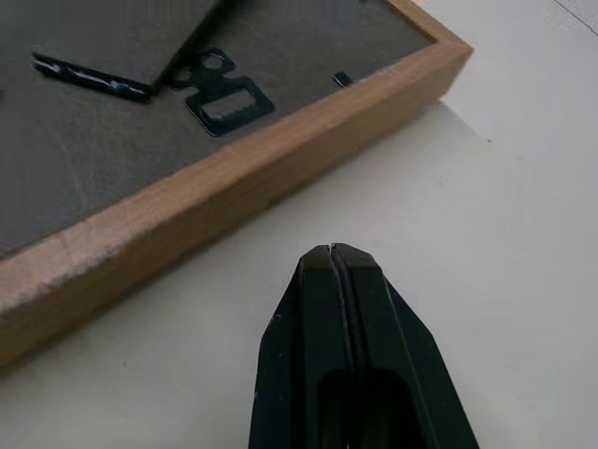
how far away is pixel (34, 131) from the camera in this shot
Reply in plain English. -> The z-distance from the camera to pixel (34, 131) is 10.2 cm.
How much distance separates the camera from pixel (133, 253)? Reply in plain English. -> The estimated depth of pixel (133, 253) from the camera is 8.9 cm.
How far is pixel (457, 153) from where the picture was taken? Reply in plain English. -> Relative to the camera, pixel (457, 153) sits at a depth of 14.2 cm.
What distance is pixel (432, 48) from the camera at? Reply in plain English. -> The camera is separated from pixel (432, 48) by 13.2 cm.
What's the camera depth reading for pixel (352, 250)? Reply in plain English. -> The camera sees pixel (352, 250) at a depth of 8.8 cm.
